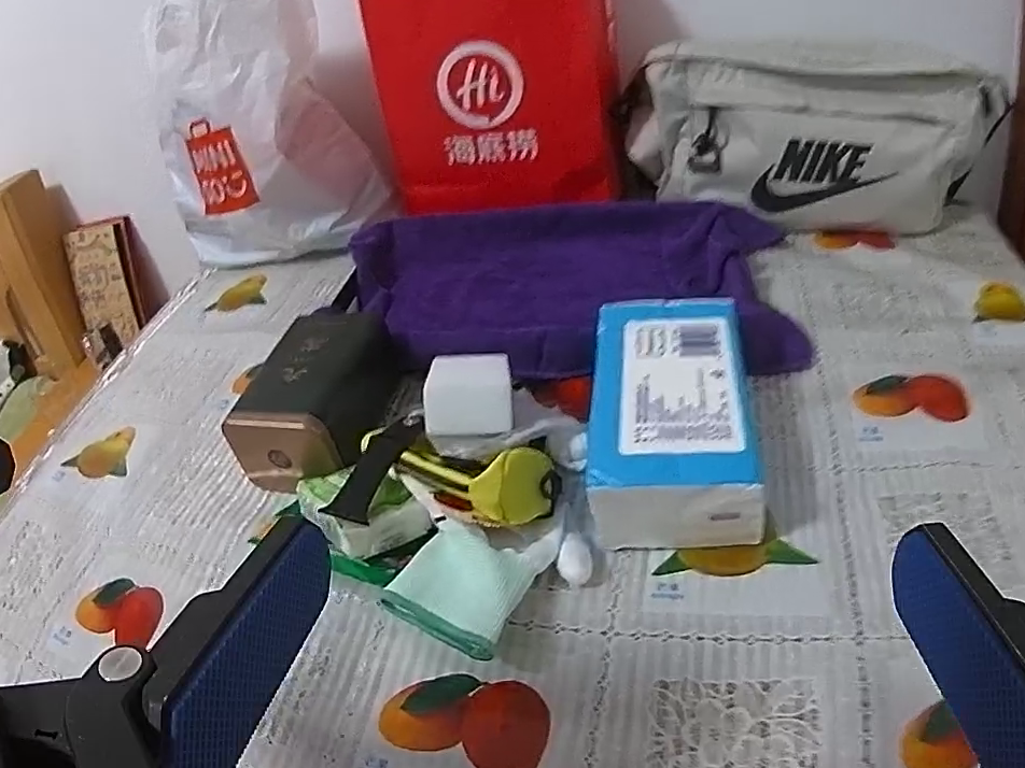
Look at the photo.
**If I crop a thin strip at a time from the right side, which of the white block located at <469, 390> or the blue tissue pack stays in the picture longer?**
the white block

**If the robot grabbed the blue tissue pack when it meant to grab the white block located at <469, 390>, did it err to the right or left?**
right

